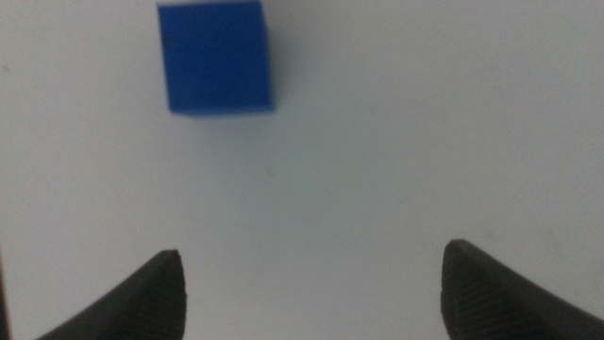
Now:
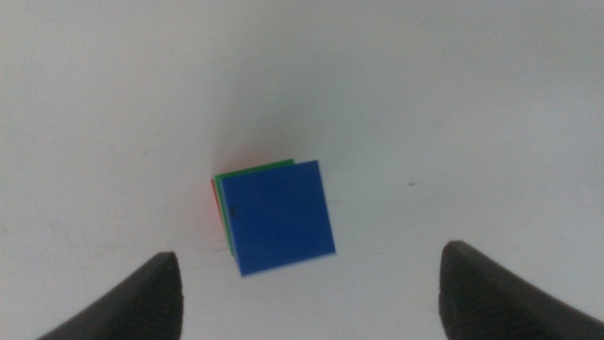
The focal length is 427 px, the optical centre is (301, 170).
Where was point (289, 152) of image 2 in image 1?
out of view
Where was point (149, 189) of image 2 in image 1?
out of view
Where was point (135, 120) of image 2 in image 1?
out of view
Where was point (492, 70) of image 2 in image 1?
out of view
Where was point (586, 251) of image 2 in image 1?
out of view
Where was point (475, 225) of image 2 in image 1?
out of view
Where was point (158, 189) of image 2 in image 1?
out of view
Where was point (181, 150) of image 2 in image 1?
out of view
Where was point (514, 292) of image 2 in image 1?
on the gripper
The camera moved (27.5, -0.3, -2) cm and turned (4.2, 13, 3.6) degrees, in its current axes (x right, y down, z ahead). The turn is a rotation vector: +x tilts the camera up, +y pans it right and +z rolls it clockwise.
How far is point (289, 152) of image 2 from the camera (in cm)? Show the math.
Same point in image 1: out of view, so can't triangulate
Estimated depth ≈ 35.4 cm
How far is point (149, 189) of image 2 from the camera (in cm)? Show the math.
Same point in image 1: out of view, so can't triangulate
Estimated depth ≈ 32.6 cm
